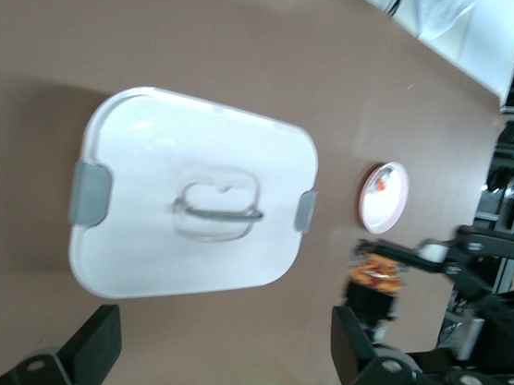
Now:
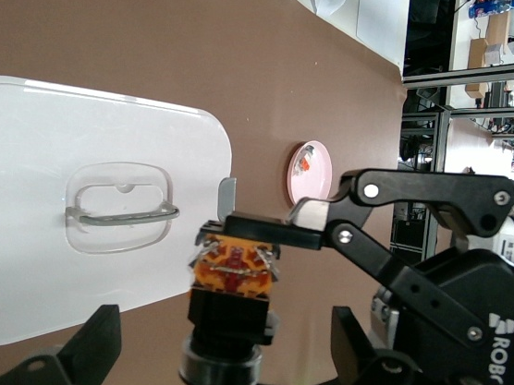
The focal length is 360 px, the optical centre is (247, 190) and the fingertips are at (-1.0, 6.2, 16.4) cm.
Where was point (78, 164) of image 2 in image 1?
[190, 164]
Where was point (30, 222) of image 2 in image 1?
[148, 206]
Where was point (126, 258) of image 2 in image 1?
[212, 248]
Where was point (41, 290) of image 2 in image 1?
[146, 261]
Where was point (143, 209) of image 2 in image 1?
[233, 208]
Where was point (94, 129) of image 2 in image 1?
[208, 137]
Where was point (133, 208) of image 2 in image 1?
[226, 206]
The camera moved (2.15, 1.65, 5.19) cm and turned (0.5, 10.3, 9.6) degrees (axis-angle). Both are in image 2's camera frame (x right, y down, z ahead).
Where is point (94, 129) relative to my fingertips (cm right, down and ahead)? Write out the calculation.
Same point in image 1: (208, 137)
Lens distortion: small
Corrected for the turn = (208, 137) rotated by (-0.5, -10.3, -9.6) degrees = (132, 151)
Parallax in x = 132 - 94 = 38 px
Pixels from centre = 132 - 247 = -115 px
Depth = (focal length * move right - pixels from centre * move ahead) / parallax = (360 * 2.15 - (-115) * 5.19) / 38 = (774 - (-596.85)) / 38 = 1370.85 / 38 = 36.1 cm
Right of the camera: about -15.5 cm
Down from the camera: about -6.1 cm
From the fingertips = (right, down, depth) - fingertips = (-15.5, -6.1, 36.1) - (-1.0, 6.2, 16.4) = (-14.5, -12.3, 19.7) cm
Between the fingers? no
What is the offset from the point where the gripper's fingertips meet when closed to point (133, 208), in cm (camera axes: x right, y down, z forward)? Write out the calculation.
Same point in image 1: (226, 206)
Lens distortion: small
Corrected for the turn = (226, 206) rotated by (-0.5, -10.3, -9.6) degrees = (163, 218)
Parallax in x = 163 - 133 = 30 px
Pixels from centre = 163 - 247 = -84 px
Depth = (focal length * move right - pixels from centre * move ahead) / parallax = (360 * 2.15 - (-84) * 5.19) / 30 = (774 - (-435.96)) / 30 = 1209.96 / 30 = 40.3 cm
Right of the camera = (x - centre x) * depth / focal length = (133 - 247) * 40.3 / 360 = -12.8 cm
Down from the camera = (y - centre y) * depth / focal length = (208 - 190) * 40.3 / 360 = 2.0 cm
From the fingertips = (right, down, depth) - fingertips = (-12.8, 2.0, 40.3) - (-1.0, 6.2, 16.4) = (-11.8, -4.2, 23.9) cm
Between the fingers? no
